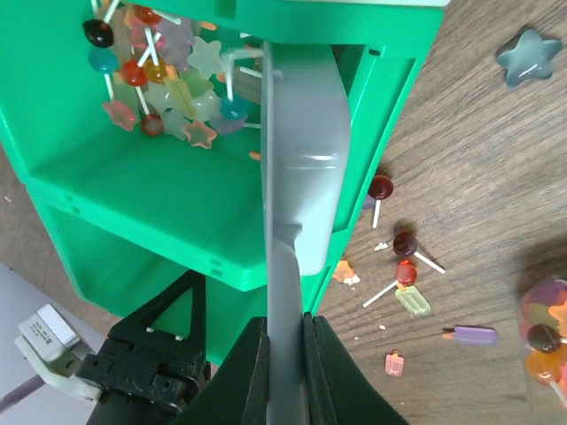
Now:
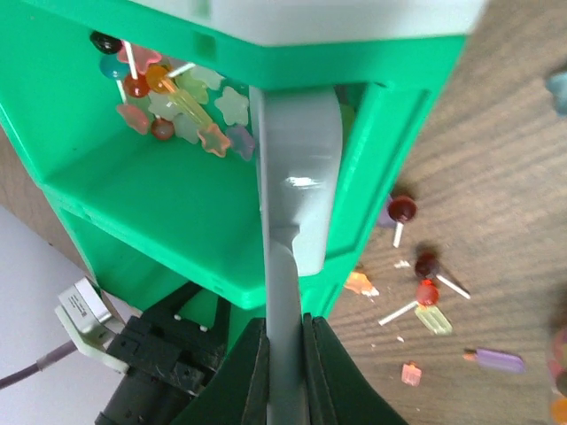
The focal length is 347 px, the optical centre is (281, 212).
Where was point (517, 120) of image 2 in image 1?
[476, 94]
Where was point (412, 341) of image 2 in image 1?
[393, 327]
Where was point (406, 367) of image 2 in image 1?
[389, 357]
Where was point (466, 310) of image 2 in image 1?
[442, 286]
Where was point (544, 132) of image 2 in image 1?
[498, 104]
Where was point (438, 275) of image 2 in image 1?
[415, 252]
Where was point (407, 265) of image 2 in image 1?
[386, 246]
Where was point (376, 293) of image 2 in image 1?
[358, 280]
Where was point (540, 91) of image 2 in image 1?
[492, 66]
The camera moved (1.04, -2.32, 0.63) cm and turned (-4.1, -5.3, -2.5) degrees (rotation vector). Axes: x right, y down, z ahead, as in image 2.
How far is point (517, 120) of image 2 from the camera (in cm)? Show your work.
Match in image 1: (476, 94)
Lens distortion: small
With the camera's turn undone = (476, 94) rotated by (4.1, 5.3, 2.5) degrees = (533, 68)
Parallax in y = 68 - 120 = -52 px
Pixels from centre = 68 - 212 = -144 px
Depth = (focal length × move down - pixels from centre × move ahead) / parallax = (347 × (-2.32) - (-144) × 0.63) / (-52) = (-805.04 - (-90.72)) / (-52) = -714.32 / (-52) = 13.7 cm
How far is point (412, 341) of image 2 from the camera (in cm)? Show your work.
Match in image 1: (393, 327)
Lens distortion: small
With the camera's turn undone = (393, 327) rotated by (4.1, 5.3, 2.5) degrees = (422, 309)
Parallax in y = 309 - 341 = -32 px
Pixels from centre = 309 - 212 = 97 px
Depth = (focal length × move down - pixels from centre × move ahead) / parallax = (347 × (-2.32) - 97 × 0.63) / (-32) = (-805.04 - 61.11) / (-32) = -866.15 / (-32) = 27.1 cm
